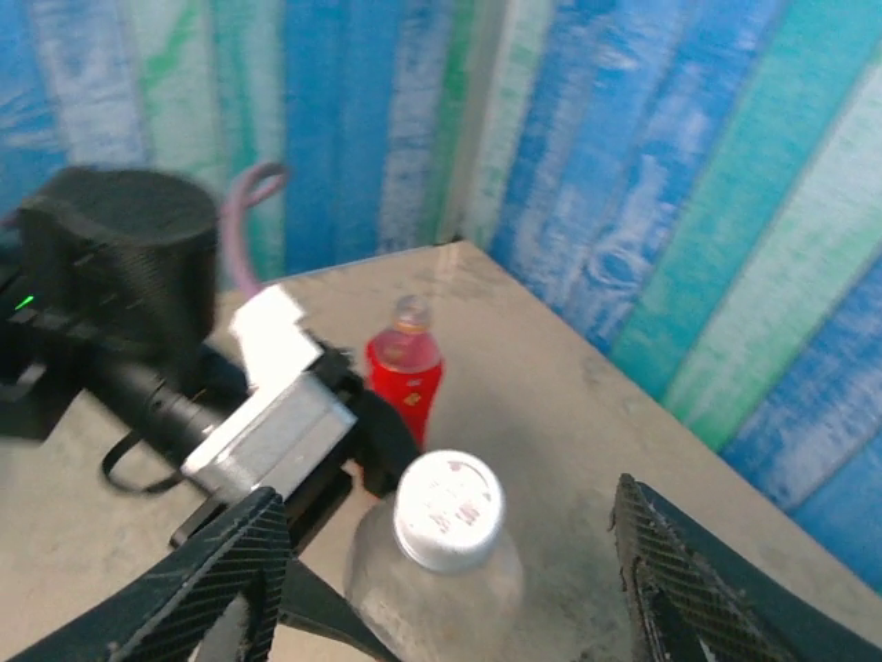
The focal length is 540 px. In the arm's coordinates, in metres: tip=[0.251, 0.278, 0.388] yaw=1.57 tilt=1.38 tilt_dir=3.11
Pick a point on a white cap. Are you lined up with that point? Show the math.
White cap: at (447, 508)
Where the gripper would land if lowered vertically: below the image
Error right in the image ≈ 0.007 m
Error up in the image ≈ 0.029 m
Image right, in the arm's axes = (cos(yaw), sin(yaw)) = (cos(1.57), sin(1.57)) = (0.001, 1.000)
Image up, in the arm's axes = (-sin(yaw), cos(yaw)) = (-1.000, 0.001)
Move = error right * image right + error up * image up = 0.007 * (0.001, 1.000) + 0.029 * (-1.000, 0.001) = (-0.029, 0.007) m
New position = tip + move = (0.251, 0.278) + (-0.029, 0.007) = (0.222, 0.285) m
Distance to move = sqrt((-0.029)^2 + 0.007^2) = 0.030 m
Lined up (within 0.02 m)? 0.030 >= 0.02, so no
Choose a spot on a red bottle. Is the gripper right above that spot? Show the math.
Red bottle: at (405, 375)
Where the gripper would land if lowered vertically: below the image
Error right in the image ≈ 0.003 m
Error up in the image ≈ 0.253 m
Image right, in the arm's axes = (cos(yaw), sin(yaw)) = (cos(1.57), sin(1.57)) = (0.001, 1.000)
Image up, in the arm's axes = (-sin(yaw), cos(yaw)) = (-1.000, 0.001)
Move = error right * image right + error up * image up = 0.003 * (0.001, 1.000) + 0.253 * (-1.000, 0.001) = (-0.253, 0.003) m
New position = tip + move = (0.251, 0.278) + (-0.253, 0.003) = (-0.002, 0.281) m
Distance to move = sqrt((-0.253)^2 + 0.003^2) = 0.253 m
Lined up (within 0.02 m)? 0.253 >= 0.02, so no
